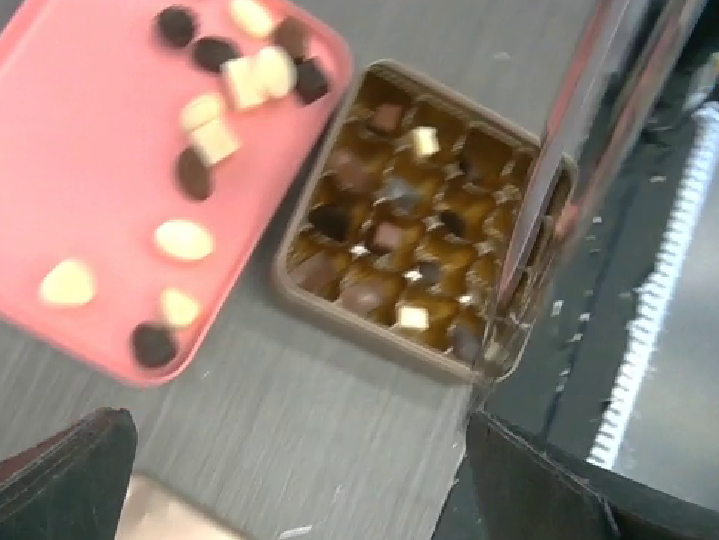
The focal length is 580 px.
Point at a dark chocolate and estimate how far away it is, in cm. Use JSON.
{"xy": [312, 85], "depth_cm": 43.8}
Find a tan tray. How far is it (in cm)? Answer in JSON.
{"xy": [364, 255], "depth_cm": 42.8}
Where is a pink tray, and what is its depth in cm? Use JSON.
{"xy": [42, 169], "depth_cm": 40.1}
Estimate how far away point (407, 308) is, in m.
0.418
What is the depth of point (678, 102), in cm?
52.0
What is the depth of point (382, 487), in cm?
43.8
